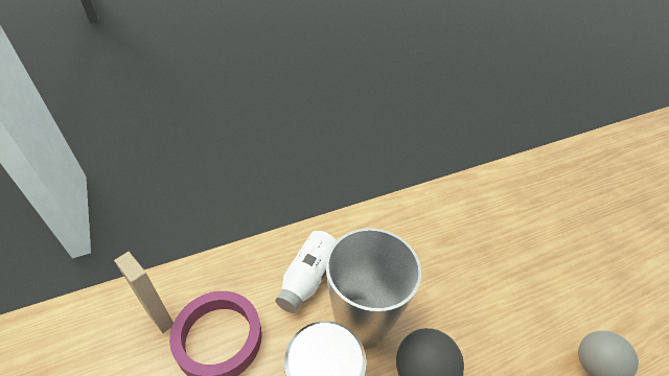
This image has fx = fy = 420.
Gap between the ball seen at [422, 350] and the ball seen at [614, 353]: 14.1 cm
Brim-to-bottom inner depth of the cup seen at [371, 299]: 12.5 cm
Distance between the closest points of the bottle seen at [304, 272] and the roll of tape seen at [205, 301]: 2.5 cm
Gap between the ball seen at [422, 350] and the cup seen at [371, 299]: 1.6 cm
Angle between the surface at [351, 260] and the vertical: 7 deg
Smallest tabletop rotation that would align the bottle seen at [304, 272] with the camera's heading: 23 deg
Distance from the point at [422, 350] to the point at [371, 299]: 11.3 cm
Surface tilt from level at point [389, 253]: 84 deg
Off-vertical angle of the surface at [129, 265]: 89 deg
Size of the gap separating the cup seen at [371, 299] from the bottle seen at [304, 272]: 3.0 cm
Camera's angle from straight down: 43 deg
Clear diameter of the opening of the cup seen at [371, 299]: 9.0 cm
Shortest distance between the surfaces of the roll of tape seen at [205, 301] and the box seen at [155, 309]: 0.8 cm
